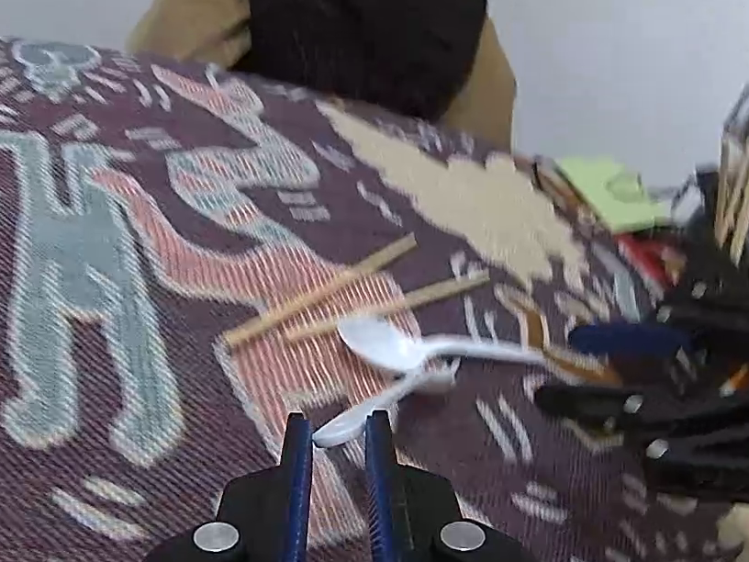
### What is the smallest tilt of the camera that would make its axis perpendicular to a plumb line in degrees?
33°.

